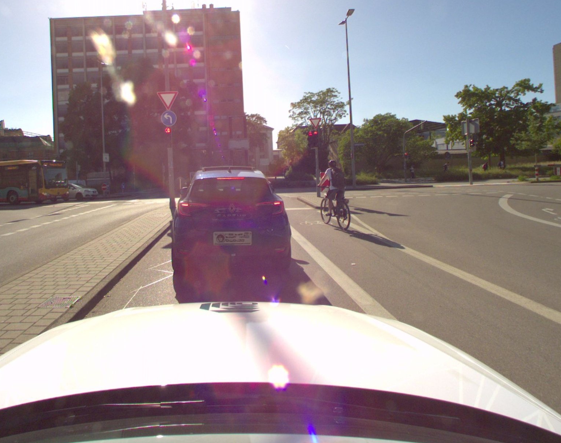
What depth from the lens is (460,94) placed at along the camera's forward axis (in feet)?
165

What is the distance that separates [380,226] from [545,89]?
50029mm

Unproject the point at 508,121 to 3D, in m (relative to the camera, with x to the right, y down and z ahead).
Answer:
(26.26, -11.92, 45.21)

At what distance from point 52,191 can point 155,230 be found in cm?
1892

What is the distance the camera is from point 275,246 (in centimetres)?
517

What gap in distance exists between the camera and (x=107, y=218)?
1166 cm

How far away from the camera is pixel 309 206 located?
14.5 meters

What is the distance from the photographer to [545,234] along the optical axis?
894cm

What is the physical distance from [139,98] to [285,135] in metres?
37.7

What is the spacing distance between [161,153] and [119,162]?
6.18 meters

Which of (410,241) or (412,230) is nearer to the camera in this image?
(410,241)

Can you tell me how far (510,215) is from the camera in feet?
38.5

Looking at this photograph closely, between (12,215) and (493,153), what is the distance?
2241 inches

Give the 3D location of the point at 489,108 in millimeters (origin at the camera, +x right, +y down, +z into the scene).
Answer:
(26623, -14720, 49344)

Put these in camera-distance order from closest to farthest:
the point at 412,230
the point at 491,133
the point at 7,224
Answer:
the point at 412,230 < the point at 7,224 < the point at 491,133

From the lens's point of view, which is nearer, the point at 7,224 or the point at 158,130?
the point at 7,224

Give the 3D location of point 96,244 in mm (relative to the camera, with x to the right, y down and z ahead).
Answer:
(-3624, 475, 6581)

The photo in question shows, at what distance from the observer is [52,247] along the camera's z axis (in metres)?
7.00

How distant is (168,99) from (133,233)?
727 cm

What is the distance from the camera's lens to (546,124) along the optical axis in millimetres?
46891

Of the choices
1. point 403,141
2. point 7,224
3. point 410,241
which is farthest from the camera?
point 403,141

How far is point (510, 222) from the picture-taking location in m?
10.6

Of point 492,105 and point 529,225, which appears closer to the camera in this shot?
point 529,225
